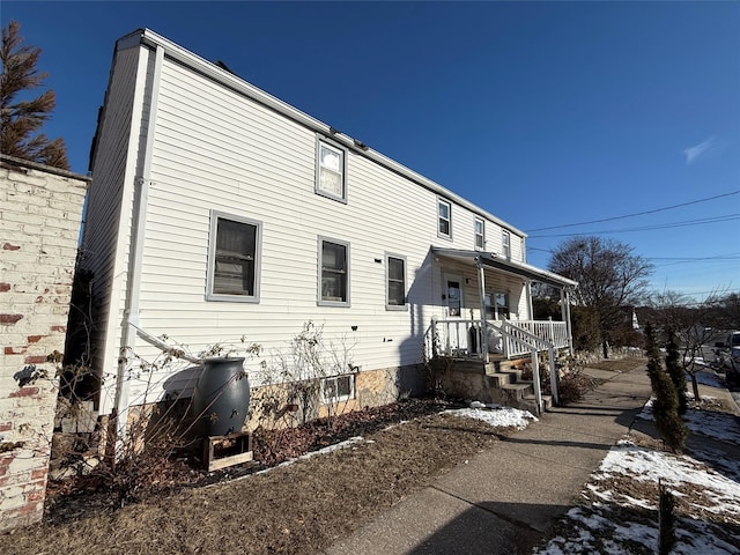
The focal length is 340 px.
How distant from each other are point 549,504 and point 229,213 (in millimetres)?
5957

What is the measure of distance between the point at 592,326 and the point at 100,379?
19812 mm

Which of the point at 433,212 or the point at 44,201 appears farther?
the point at 433,212

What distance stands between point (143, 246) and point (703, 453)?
30.2ft

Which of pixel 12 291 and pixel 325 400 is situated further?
pixel 325 400

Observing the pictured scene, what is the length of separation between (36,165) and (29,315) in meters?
1.54

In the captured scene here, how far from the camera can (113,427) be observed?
414 centimetres

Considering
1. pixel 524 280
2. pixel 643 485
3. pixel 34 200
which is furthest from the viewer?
pixel 524 280

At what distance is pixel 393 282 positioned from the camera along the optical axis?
8.82m

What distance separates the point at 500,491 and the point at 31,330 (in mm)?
5215

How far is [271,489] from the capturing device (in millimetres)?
3801

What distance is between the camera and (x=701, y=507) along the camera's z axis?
3.76m

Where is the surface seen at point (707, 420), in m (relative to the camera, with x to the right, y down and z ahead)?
(7.40, 3.14, 7.43)

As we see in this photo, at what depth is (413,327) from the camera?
29.7ft

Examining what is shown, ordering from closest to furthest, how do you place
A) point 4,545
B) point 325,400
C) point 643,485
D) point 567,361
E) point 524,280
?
point 4,545 → point 643,485 → point 325,400 → point 567,361 → point 524,280

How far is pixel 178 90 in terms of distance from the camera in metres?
5.43

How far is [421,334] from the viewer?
30.4ft

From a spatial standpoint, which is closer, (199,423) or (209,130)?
(199,423)

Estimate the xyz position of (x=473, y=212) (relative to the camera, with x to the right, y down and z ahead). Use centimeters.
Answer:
(384, -243, 1256)

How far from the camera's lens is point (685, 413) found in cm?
781

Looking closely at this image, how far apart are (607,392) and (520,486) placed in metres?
7.79

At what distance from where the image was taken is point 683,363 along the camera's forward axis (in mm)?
8734

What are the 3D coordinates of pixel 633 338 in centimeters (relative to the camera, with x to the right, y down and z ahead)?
(1855, 428, 2386)
